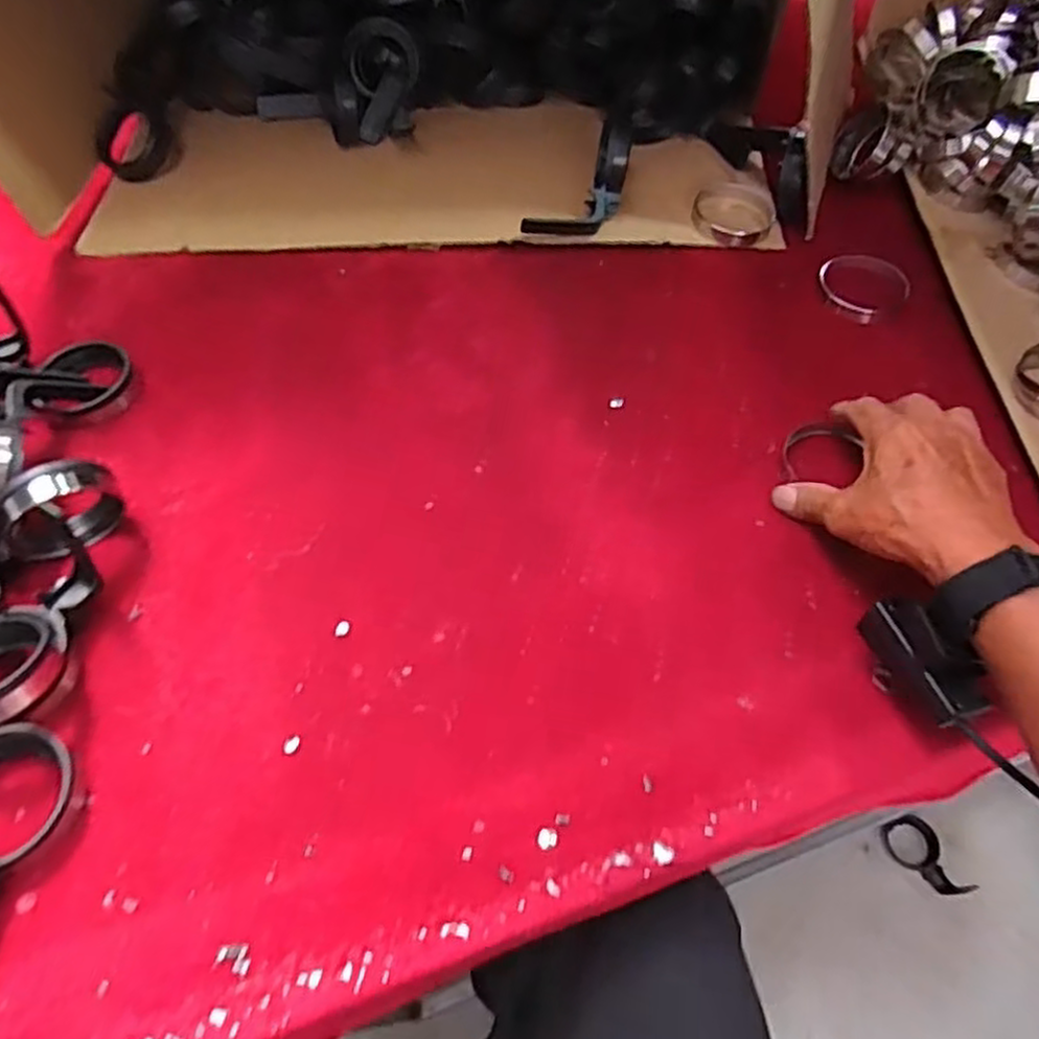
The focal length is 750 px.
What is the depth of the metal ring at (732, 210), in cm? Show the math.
Endpoints: (691, 214), (774, 214)
Physical size ≈ 7.5 cm
Apparent size = 774 − 691 = 83 px
Depth = focal length × physical size / apparent size = 750 × 7.5 / 83 = 67.8 cm
